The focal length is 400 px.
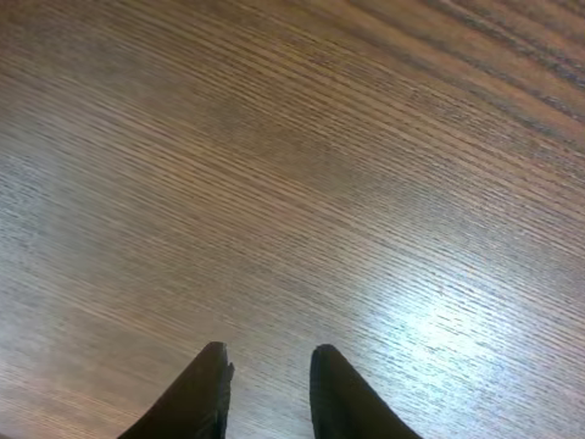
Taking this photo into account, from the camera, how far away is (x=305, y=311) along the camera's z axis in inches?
7.65

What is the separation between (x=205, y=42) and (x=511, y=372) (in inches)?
8.17

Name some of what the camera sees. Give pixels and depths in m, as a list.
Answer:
- shiny worktop (308, 159): 0.166 m

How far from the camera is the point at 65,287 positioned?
0.20 meters

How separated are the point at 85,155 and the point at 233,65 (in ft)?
0.26

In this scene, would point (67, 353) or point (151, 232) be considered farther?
point (67, 353)

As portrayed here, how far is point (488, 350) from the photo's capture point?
0.642 ft

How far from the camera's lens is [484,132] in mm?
158

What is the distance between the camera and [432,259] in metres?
0.18

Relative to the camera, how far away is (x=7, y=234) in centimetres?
18.9

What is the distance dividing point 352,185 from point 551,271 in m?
0.10

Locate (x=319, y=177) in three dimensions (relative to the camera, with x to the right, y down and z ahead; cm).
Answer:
(1.1, -1.8, 16.9)

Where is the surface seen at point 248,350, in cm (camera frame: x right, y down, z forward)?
(-2.4, 6.9, 20.6)

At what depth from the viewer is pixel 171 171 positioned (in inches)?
6.76

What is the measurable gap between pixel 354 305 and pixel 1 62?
0.621ft

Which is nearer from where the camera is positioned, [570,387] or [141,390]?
[570,387]

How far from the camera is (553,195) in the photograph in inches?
6.52
